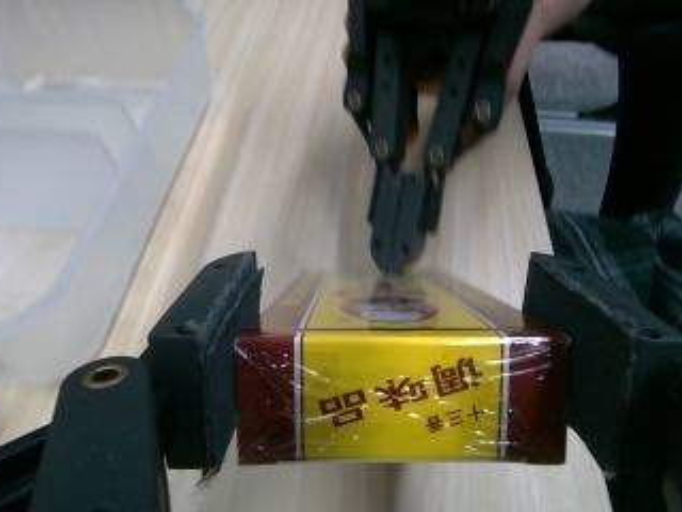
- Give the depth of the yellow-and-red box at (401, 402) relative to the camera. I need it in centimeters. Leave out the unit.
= 7.0
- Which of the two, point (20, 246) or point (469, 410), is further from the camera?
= point (20, 246)
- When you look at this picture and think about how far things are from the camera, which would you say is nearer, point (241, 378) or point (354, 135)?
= point (241, 378)
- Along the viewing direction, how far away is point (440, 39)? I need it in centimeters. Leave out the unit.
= 17.1
